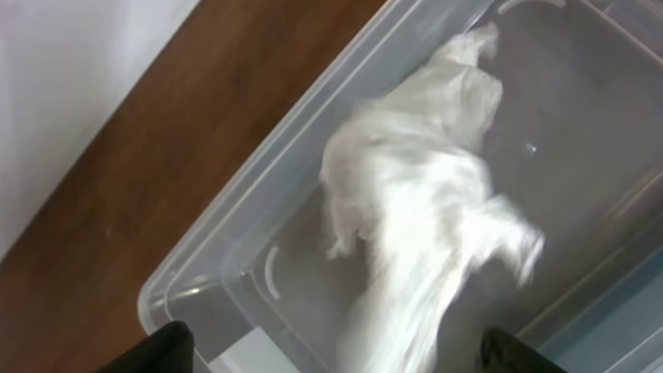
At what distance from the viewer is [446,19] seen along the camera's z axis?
24.5 cm

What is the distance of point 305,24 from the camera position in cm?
31.4

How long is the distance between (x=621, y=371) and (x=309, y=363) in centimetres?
19.1

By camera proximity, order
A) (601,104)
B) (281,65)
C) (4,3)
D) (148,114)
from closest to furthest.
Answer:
(4,3) < (601,104) < (281,65) < (148,114)

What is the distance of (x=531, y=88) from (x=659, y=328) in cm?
15.4

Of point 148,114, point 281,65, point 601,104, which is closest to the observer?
point 601,104

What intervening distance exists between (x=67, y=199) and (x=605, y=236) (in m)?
0.416

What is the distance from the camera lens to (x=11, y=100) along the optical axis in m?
0.281

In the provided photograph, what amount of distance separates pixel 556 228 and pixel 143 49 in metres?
0.324

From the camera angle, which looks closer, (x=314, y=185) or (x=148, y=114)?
(x=314, y=185)

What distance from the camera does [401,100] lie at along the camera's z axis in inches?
10.15

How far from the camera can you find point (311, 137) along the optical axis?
0.241 meters

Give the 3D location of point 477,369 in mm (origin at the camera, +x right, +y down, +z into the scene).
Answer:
(95, 119, 277)

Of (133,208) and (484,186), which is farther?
(133,208)

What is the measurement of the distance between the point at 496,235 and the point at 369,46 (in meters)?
0.134

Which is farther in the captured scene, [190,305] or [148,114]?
[148,114]

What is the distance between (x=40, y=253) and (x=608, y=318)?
44.8 centimetres

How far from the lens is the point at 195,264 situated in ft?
0.835

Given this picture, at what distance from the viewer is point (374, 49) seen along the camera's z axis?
0.673 feet

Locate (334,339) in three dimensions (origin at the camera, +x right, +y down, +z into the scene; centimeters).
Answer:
(0.2, 10.8, 30.2)

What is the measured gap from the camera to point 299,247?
1.014 feet

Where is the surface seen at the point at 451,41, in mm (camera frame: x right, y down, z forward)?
(72, -87, 255)

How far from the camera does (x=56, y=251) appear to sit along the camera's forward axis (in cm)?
37.9
